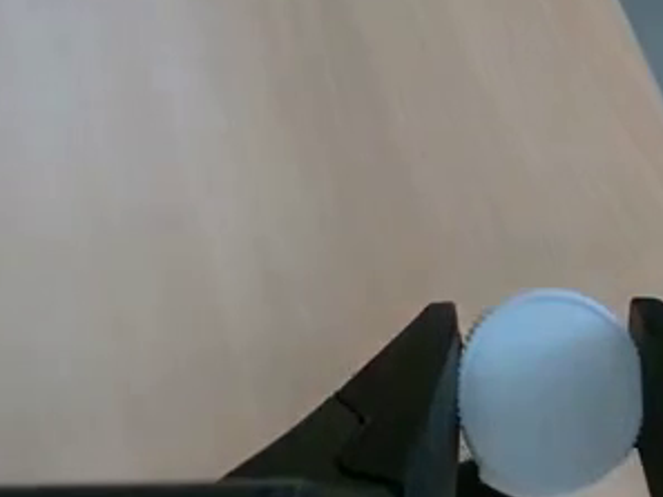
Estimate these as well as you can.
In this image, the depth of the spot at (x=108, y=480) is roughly 0.165 m.
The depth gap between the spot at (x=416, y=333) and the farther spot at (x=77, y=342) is 0.080 m.
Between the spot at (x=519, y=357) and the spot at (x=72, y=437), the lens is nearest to the spot at (x=519, y=357).
